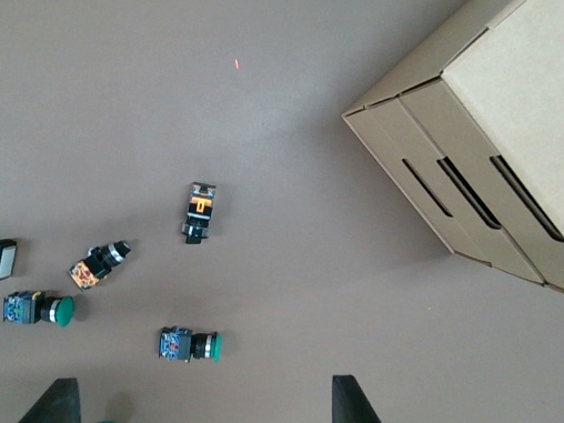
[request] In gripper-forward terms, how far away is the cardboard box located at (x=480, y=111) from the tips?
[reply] Estimated 151 mm.
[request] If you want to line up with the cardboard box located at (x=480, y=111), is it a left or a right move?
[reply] I'd say right.
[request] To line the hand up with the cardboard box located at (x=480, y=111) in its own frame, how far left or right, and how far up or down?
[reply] The gripper should go 186 mm right and 125 mm up.
